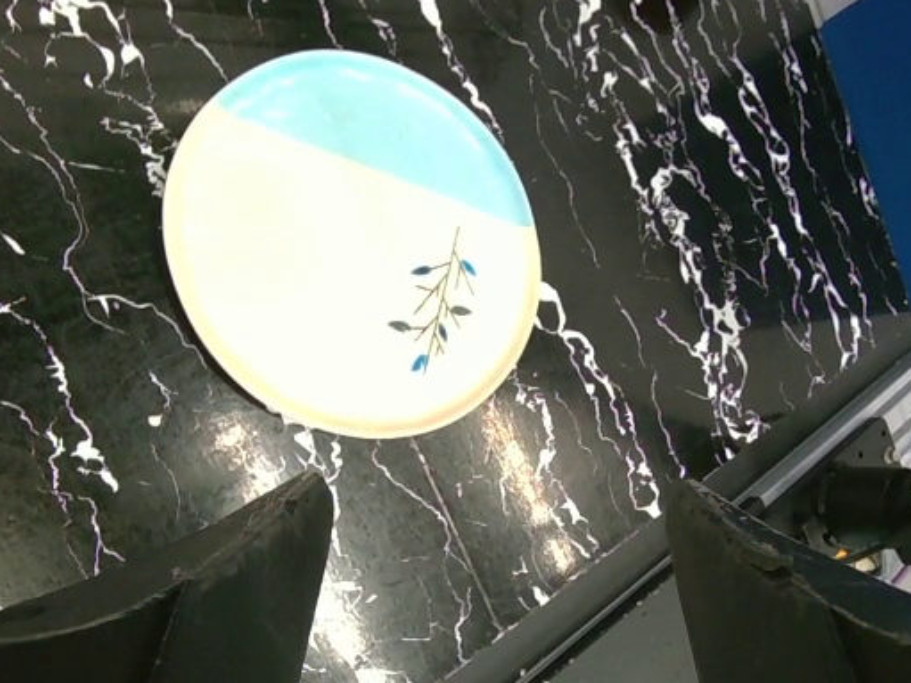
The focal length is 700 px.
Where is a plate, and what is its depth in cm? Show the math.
Pixel: (352, 245)
Edge pixels: (209, 102), (496, 388)
Size in the image = sqrt((496 - 209)^2 + (388 - 102)^2) = 405 px
Actual size: about 20.7 cm
Distance from the camera = focal length * actual size / size in the image = 700 * 20.7 / 405 = 35.8 cm
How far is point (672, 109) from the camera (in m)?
0.52
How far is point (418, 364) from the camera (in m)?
0.39
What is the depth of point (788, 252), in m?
0.57
